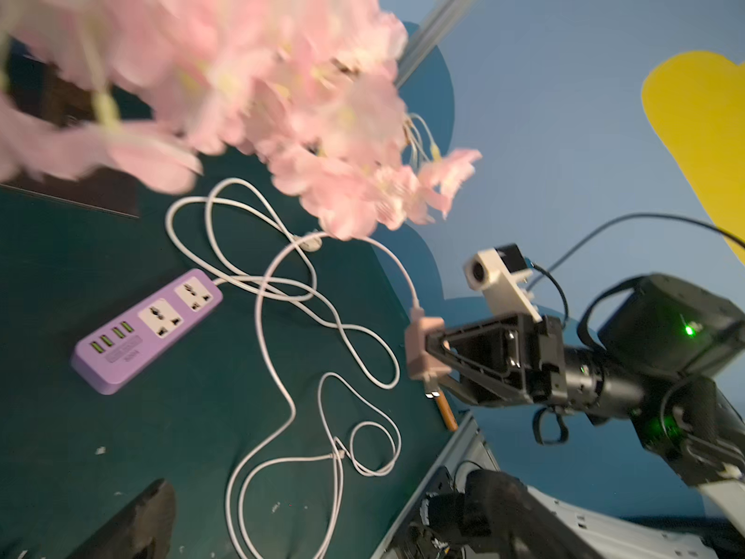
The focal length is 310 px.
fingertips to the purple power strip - 284 mm
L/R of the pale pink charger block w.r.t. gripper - right
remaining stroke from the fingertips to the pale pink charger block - 160 mm
